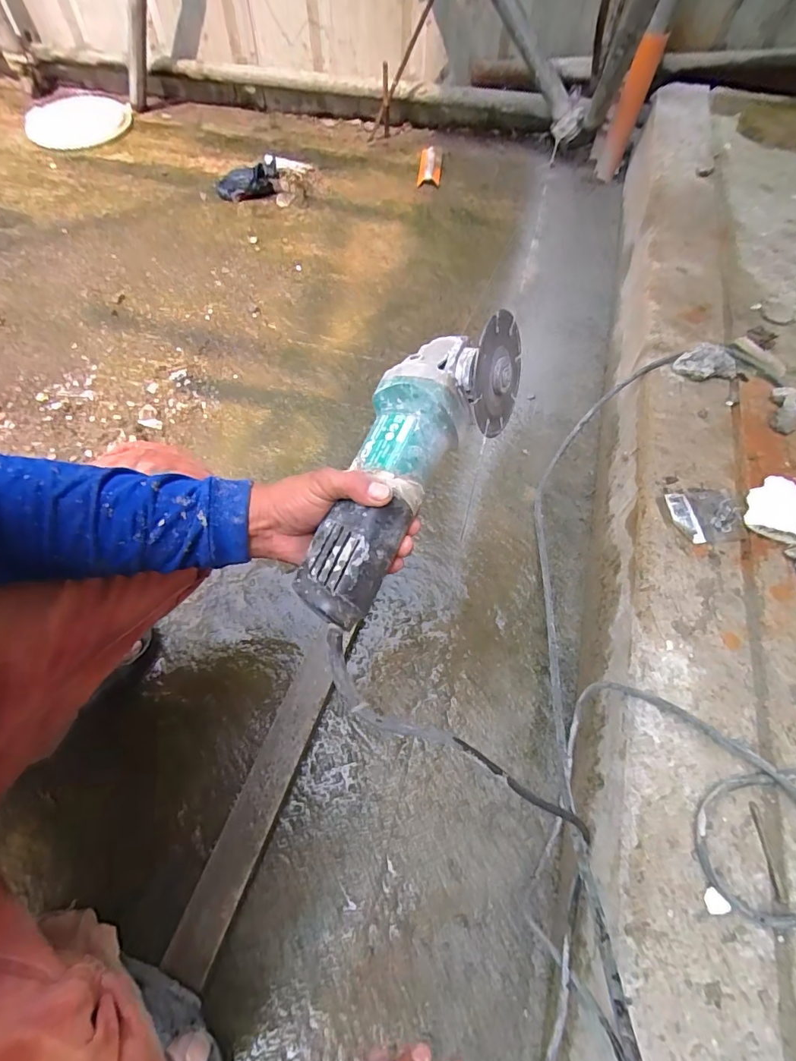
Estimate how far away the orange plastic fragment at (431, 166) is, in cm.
133.3
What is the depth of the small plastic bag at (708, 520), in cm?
58.4
